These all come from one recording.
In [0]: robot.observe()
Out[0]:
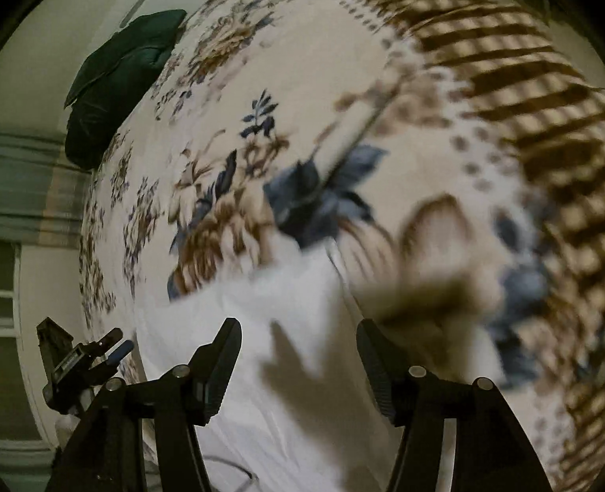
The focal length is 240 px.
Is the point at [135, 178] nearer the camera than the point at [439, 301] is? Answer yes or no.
No
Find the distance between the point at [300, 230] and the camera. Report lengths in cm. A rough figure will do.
21 centimeters
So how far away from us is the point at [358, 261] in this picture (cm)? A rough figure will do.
18 centimeters
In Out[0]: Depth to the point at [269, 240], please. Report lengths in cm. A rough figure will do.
23 centimeters
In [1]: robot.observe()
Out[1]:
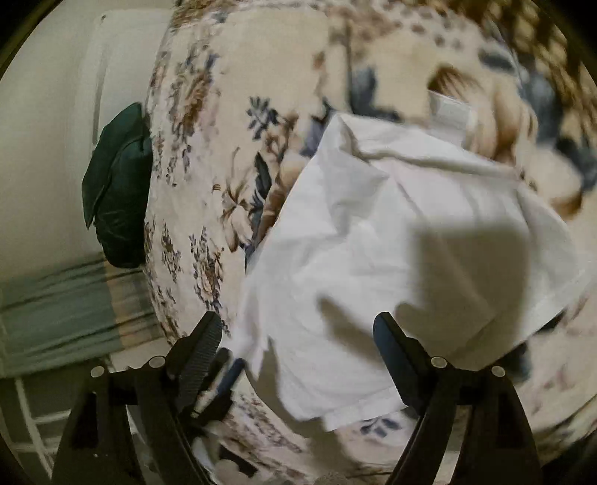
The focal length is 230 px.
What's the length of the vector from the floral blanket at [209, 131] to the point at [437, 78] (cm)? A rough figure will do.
40 centimeters
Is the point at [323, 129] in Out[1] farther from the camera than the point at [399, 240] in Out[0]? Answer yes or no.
Yes
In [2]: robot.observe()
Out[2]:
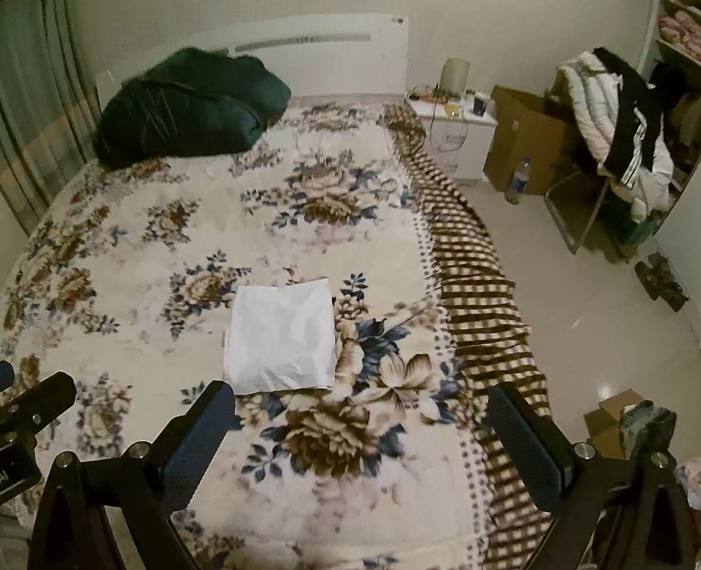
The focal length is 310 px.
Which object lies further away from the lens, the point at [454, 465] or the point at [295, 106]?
The point at [295, 106]
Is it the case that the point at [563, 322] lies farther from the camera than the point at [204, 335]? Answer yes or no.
Yes
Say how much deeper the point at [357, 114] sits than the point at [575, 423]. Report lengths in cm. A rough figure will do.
33 centimeters
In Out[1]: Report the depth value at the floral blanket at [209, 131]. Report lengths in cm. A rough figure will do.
38 centimeters
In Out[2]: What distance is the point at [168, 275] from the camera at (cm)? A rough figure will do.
60 centimeters
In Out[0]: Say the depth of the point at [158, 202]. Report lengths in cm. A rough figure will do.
39 centimeters
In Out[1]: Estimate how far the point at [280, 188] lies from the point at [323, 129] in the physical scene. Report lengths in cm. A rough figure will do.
9 centimeters
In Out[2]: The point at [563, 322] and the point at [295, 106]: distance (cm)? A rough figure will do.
153 centimeters
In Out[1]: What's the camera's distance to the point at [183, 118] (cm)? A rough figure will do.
49 centimeters
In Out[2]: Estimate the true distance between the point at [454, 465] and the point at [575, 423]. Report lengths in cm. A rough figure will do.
82 centimeters
